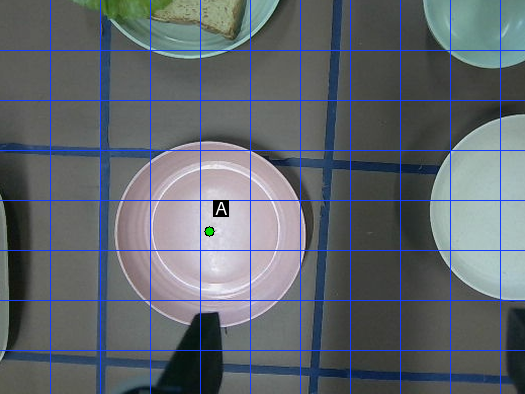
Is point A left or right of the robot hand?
left

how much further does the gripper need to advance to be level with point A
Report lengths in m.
0.35

